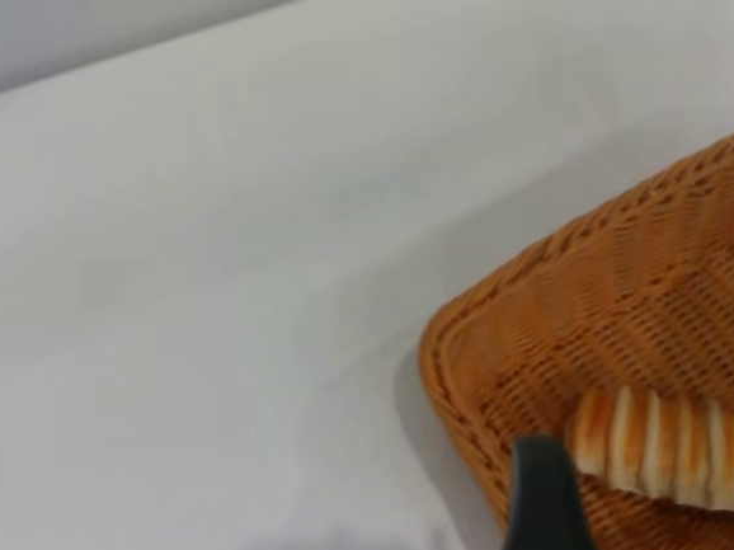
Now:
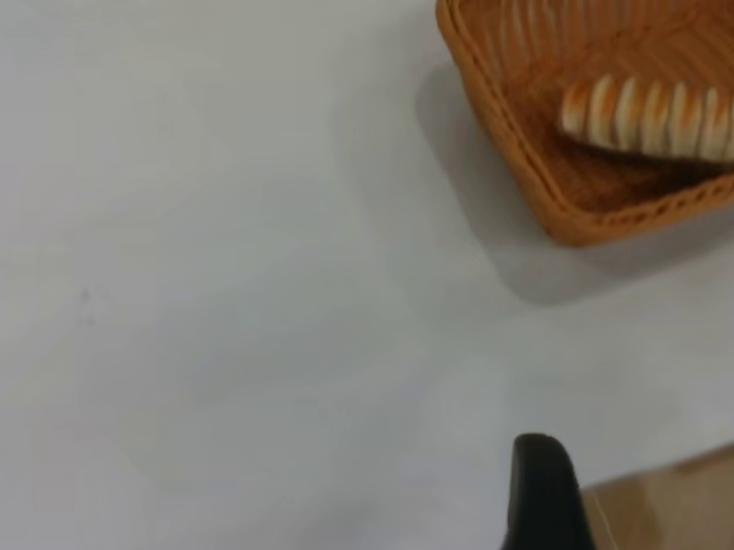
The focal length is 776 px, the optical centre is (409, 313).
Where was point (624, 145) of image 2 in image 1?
[654, 494]
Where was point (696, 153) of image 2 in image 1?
out of view
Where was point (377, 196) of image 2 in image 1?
[359, 536]
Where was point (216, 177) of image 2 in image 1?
[161, 533]
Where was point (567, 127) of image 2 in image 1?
[582, 470]
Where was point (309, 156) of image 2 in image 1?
[272, 489]
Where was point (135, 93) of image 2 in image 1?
[51, 423]
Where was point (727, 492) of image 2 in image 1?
hidden
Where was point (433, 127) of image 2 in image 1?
[418, 430]
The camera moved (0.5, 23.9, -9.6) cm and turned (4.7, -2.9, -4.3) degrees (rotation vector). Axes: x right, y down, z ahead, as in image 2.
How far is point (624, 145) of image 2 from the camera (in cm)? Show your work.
In image 1: (654, 494)
Lens distortion: small
Without the rotation = (654, 494) rotated by (-4.7, 2.9, 4.3) degrees = (687, 587)
Parallax in y = 587 - 145 = 442 px
Pixels from centre = 587 - 313 = 274 px
Depth = (focal length × move down - pixels from centre × move ahead) / parallax = (776 × 23.9 - 274 × (-9.6)) / 442 = (18546.4 - (-2630.4)) / 442 = 21176.8 / 442 = 47.9 cm
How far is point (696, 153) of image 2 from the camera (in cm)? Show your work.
In image 1: out of view, so can't triangulate
Estimated depth ≈ 47.1 cm
